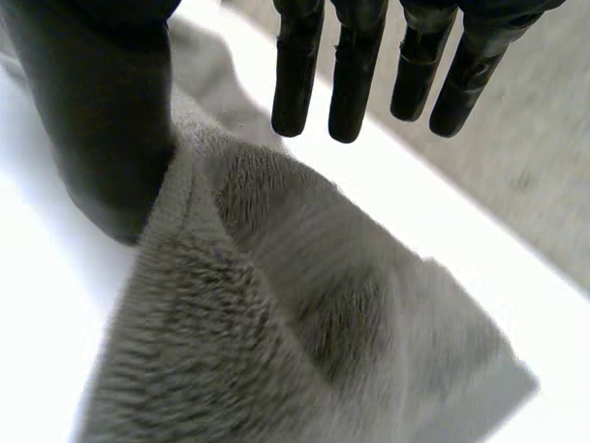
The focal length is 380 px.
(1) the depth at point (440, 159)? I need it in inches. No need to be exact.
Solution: Approximately 26 inches.
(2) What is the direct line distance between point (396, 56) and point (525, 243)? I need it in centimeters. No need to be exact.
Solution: roughly 38 centimeters
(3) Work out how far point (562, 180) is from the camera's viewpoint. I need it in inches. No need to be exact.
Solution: 21 inches.
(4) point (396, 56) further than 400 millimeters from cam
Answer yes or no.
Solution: yes
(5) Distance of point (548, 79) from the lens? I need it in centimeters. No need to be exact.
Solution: It's 53 centimeters away.
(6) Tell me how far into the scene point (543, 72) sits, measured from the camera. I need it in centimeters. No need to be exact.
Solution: Approximately 54 centimeters.
